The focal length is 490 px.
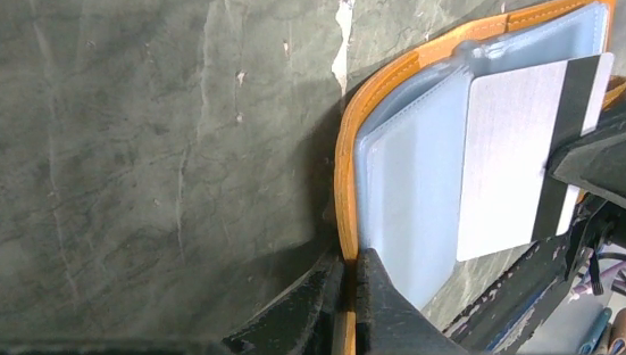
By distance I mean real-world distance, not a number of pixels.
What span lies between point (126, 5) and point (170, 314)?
0.229ft

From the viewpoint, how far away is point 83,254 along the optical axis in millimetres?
100

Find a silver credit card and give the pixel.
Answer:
(505, 161)

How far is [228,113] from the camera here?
0.111m

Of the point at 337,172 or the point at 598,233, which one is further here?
the point at 598,233

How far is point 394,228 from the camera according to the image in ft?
0.507

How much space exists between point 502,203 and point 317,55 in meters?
0.107

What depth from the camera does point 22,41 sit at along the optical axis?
3.19 inches

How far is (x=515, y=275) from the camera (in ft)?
1.024

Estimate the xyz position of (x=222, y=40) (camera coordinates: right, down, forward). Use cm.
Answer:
(-1.8, -2.8, 10.4)

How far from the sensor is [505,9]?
17.7cm

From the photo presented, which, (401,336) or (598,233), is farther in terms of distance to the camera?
(598,233)

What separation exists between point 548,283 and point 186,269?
35.0 cm

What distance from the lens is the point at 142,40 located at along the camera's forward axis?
9.3 centimetres

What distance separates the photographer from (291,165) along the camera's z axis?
0.130 metres

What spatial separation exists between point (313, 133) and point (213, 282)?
1.81 inches

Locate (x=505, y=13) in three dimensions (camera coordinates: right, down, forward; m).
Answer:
(0.072, -0.062, 0.178)

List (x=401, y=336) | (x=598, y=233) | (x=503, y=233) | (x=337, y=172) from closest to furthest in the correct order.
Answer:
1. (x=401, y=336)
2. (x=337, y=172)
3. (x=503, y=233)
4. (x=598, y=233)
